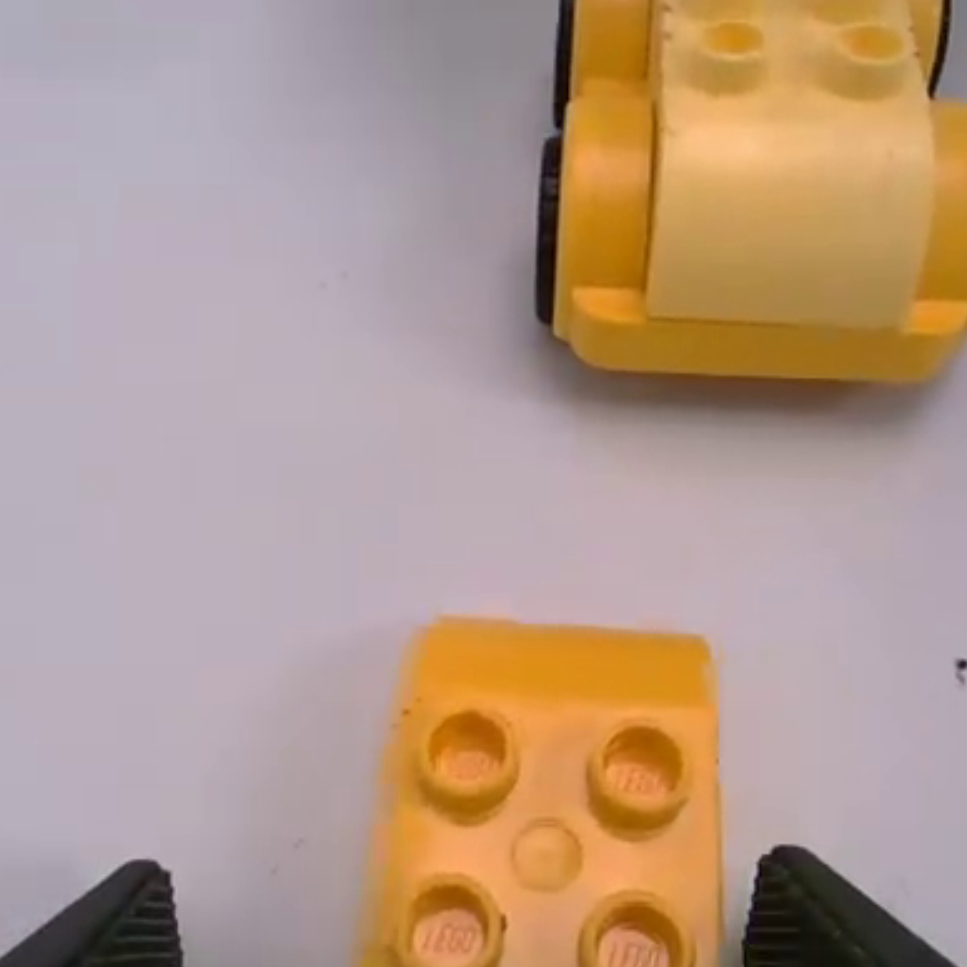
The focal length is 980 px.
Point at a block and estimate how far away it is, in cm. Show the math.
Position in the image: (547, 880)
Edges: (369, 881), (720, 881)
Size in the image = 720 − 369 = 351 px
Actual size ≈ 3.1 cm
Depth = focal length × actual size ÷ size in the image = 980 × 3.1 ÷ 351 = 8.7 cm
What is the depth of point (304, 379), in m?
0.15
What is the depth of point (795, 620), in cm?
12.4
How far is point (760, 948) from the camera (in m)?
0.09
